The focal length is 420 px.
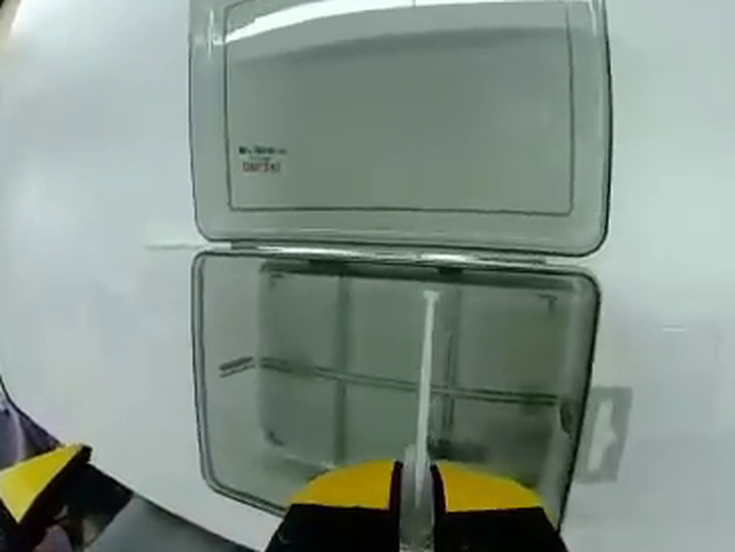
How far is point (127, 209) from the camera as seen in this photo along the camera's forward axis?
264mm

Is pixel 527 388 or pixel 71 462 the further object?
pixel 527 388

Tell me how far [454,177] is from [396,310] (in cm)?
7.2

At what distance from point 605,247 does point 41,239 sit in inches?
17.76

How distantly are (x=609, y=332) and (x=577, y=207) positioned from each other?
0.216 ft

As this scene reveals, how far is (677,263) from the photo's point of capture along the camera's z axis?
148mm

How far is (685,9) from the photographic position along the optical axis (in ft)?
0.445

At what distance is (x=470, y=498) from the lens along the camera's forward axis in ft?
0.278

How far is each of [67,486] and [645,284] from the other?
0.251m

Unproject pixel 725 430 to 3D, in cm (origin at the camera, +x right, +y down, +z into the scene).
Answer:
(16.7, 7.5, 13.7)

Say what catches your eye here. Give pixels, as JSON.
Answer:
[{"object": "clear plastic compartment box", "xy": [398, 388]}]

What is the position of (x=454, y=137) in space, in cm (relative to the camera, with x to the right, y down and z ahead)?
(3.0, -4.8, 14.0)

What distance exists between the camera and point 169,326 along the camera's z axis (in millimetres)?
248

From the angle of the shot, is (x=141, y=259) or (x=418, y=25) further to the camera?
(x=141, y=259)

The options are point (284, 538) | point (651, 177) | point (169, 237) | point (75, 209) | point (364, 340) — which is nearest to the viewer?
point (284, 538)

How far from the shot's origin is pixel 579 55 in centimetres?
11.3

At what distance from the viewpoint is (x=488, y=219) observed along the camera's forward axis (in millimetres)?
143

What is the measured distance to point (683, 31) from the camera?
0.138 m
